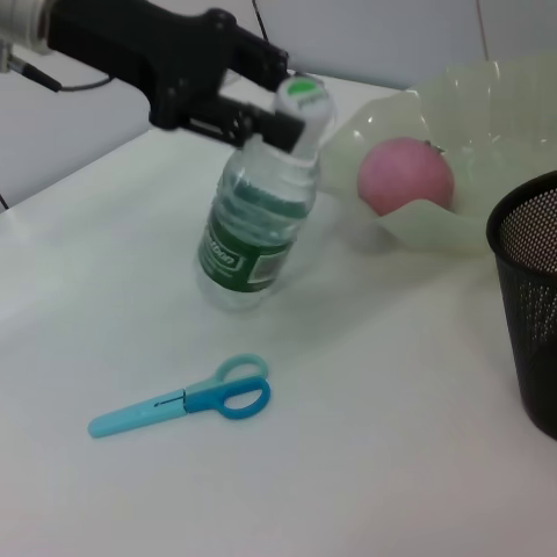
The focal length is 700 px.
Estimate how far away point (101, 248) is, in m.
0.674
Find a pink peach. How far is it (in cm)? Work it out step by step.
Position in the image: (407, 175)
Edge pixels: (358, 179), (450, 171)
Size in pixels = √((450 - 358)² + (179 - 171)²) = 92 px
Actual size ≈ 6.1 cm
Distance from the camera = focal length · actual size / size in pixels = 700 · 6.1 / 92 = 46.4 cm
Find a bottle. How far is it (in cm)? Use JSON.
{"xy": [261, 232], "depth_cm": 41.0}
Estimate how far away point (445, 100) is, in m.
0.560
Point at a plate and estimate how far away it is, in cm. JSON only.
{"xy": [482, 103], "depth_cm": 54.9}
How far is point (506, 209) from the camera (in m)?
0.315
